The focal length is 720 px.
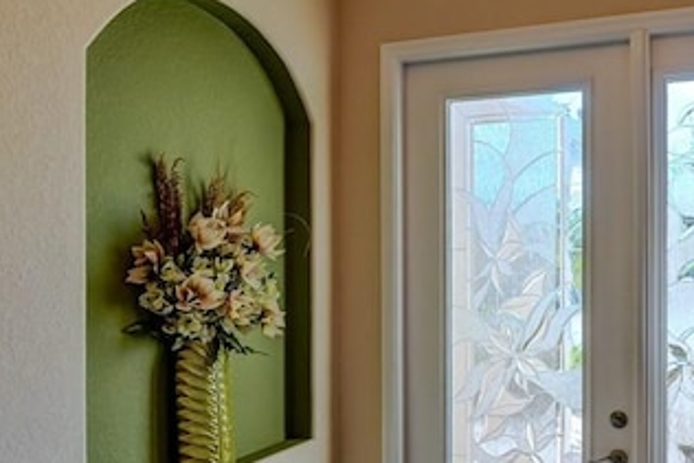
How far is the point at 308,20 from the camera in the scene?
2.63 m

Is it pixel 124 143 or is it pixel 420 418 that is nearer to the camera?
pixel 124 143

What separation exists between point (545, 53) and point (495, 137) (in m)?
0.33

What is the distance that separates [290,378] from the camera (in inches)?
103

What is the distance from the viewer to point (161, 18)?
215 cm

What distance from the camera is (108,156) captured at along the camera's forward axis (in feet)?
6.43

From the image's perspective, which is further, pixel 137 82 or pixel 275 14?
pixel 275 14

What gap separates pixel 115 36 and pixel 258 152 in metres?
0.63

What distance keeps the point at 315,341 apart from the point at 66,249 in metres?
1.10

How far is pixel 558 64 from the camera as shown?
96.3 inches

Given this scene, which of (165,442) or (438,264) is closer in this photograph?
(165,442)

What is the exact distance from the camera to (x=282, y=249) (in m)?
2.48

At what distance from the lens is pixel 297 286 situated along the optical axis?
2.60m

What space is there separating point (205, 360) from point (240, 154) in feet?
2.34

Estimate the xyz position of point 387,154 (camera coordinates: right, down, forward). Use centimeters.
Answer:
(16, -27, 266)

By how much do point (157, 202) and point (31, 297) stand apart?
536mm

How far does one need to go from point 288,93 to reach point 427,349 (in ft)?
3.39

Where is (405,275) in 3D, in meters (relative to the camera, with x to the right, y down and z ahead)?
(0.22, 0.17, 2.65)

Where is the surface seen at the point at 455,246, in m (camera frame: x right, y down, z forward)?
(0.40, 0.06, 2.59)

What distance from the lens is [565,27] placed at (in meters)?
2.38

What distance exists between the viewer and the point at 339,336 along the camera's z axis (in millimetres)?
2710
